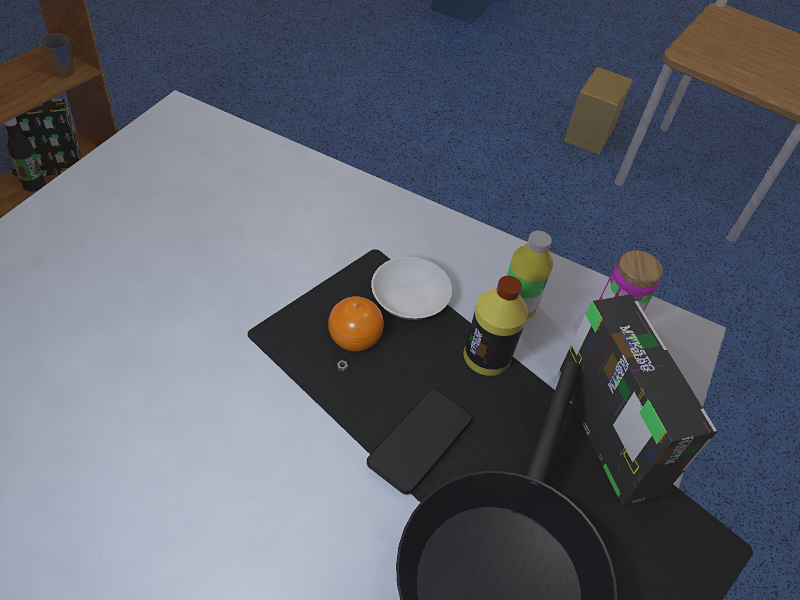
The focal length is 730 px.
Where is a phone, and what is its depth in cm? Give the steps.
Position in the image: (419, 441)
Edge pixels: (399, 423), (440, 458)
Span in the image = sqrt((440 - 399)^2 + (458 - 423)^2) = 54 px
Actual span: about 6.8 cm
Distance = focal length * actual span / span in the image = 730 * 6.8 / 54 = 91.9 cm
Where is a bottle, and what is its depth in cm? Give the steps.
Position in the image: (532, 268)
Edge pixels: (510, 266), (547, 279)
Span in the image = sqrt((547 - 510)^2 + (279 - 266)^2) = 39 px
Actual span: about 5.5 cm
Distance = focal length * actual span / span in the image = 730 * 5.5 / 39 = 102.9 cm
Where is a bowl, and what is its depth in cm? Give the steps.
Position in the image: (411, 288)
Edge pixels: (372, 288), (451, 288)
Span in the image = 451 - 372 = 79 px
Actual span: about 11.5 cm
Distance = focal length * actual span / span in the image = 730 * 11.5 / 79 = 106.3 cm
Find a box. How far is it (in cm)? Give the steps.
Position in the image: (634, 401)
Edge pixels: (589, 307), (675, 479)
Span in the image = sqrt((675 - 589)^2 + (479 - 307)^2) = 192 px
Actual span: about 22.6 cm
Distance = focal length * actual span / span in the image = 730 * 22.6 / 192 = 85.9 cm
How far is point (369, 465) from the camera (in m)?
0.897
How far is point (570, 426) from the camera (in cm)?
96.8
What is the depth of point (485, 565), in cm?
83.4
